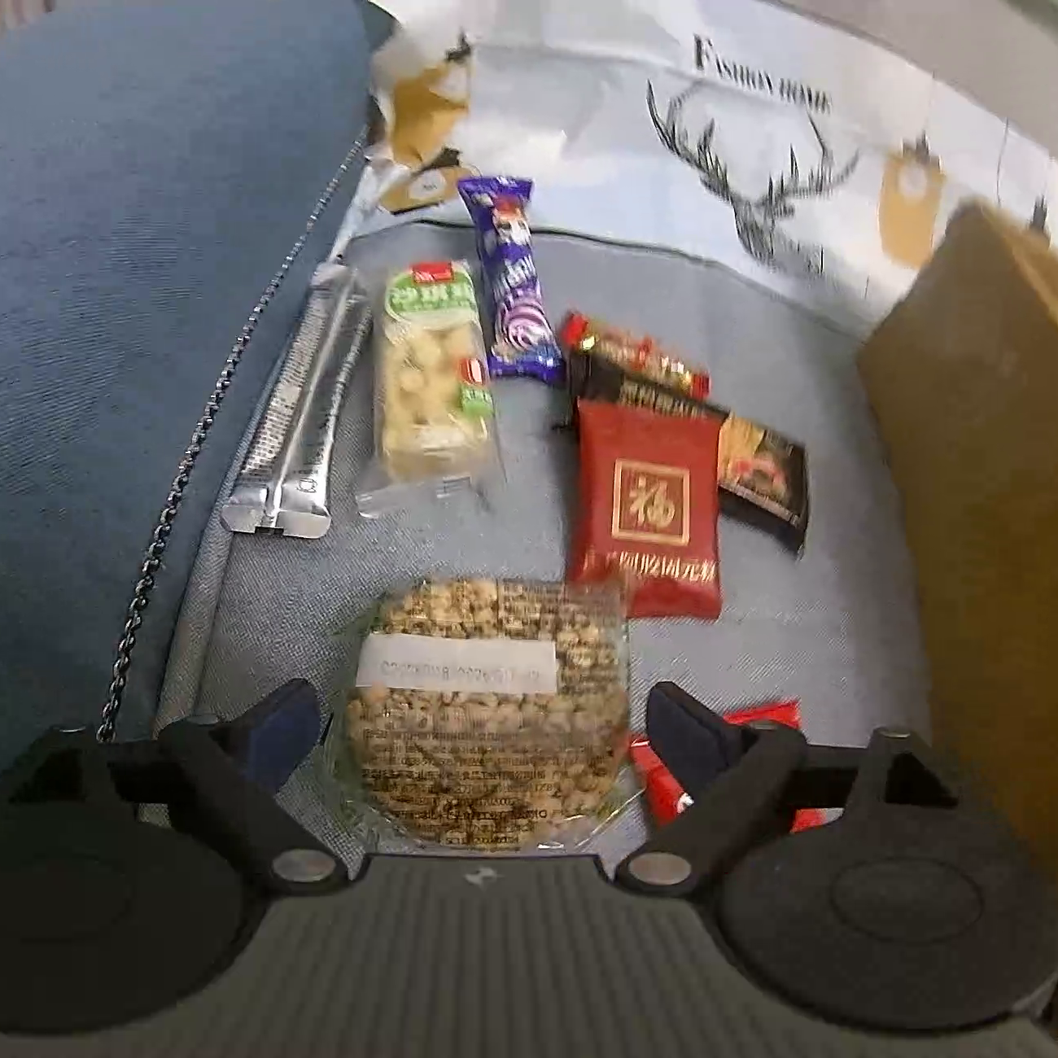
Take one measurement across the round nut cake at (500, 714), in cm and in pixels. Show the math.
Actual span ≈ 6.3 cm
Opposite edges: (346, 706), (627, 722)
Apparent span = √((627 − 346)² + (722 − 706)²) = 281 px
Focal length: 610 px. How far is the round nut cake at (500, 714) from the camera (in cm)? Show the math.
Depth = focal length × actual span ÷ apparent span = 610 × 6.3 ÷ 281 = 13.7 cm
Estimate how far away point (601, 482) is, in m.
0.21
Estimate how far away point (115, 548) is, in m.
0.14
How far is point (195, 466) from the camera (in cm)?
18.4
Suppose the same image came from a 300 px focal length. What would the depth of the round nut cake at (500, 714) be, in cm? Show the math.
Depth = focal length × actual span ÷ apparent span = 300 × 6.3 ÷ 281 = 6.7 cm
